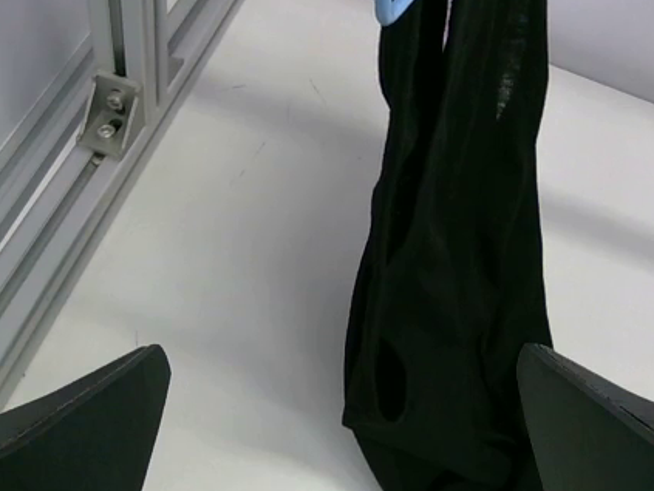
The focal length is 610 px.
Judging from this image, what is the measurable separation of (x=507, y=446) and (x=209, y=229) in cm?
27.5

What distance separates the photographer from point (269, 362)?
42.9 centimetres

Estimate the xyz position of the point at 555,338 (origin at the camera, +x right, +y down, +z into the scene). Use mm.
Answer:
(190, 78, 493)

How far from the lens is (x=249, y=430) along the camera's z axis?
1.304 feet

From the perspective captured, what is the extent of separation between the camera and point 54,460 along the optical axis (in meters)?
0.09

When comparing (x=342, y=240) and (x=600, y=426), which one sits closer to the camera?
(x=600, y=426)

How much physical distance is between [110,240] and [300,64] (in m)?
0.27

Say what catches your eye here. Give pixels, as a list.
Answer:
- hanger [390,8]

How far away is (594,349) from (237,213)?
31.7 cm

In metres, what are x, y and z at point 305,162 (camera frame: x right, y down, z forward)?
(-0.019, -0.072, 0.544)

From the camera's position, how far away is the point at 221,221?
0.49 metres

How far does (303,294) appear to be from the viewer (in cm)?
46.7

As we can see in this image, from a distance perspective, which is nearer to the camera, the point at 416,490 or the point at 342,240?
the point at 416,490

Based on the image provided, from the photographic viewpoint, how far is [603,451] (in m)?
0.10

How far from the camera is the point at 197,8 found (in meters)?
0.58

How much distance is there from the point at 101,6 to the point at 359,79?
28.6cm

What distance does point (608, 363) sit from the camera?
490mm

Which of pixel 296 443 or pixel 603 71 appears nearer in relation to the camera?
pixel 296 443
